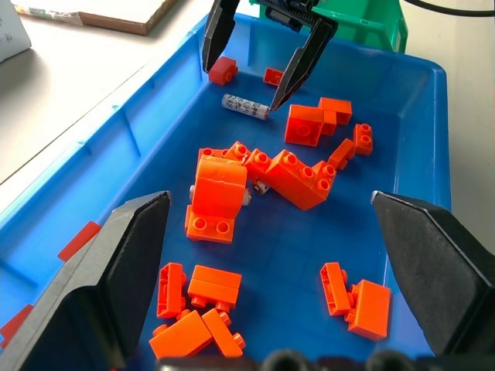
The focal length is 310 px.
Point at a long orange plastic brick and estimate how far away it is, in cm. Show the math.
Pixel: (366, 318)
Endpoints: (363, 336), (375, 283)
Size in the image = sqrt((375 - 363)^2 + (336 - 283)^2) = 54 px
True size: about 3.1 cm
Distance = focal length * true size / size in the image = 310 * 3.1 / 54 = 17.8 cm
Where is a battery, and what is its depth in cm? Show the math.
Pixel: (236, 103)
Endpoints: (222, 99), (268, 113)
Size in the image = sqrt((268 - 222)^2 + (113 - 99)^2) = 48 px
True size: about 4.5 cm
Distance = focal length * true size / size in the image = 310 * 4.5 / 48 = 29.1 cm
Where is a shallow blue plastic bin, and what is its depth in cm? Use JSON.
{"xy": [141, 152], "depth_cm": 23.3}
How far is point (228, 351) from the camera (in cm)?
15.8
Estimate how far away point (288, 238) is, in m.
0.21
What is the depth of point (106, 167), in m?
0.20
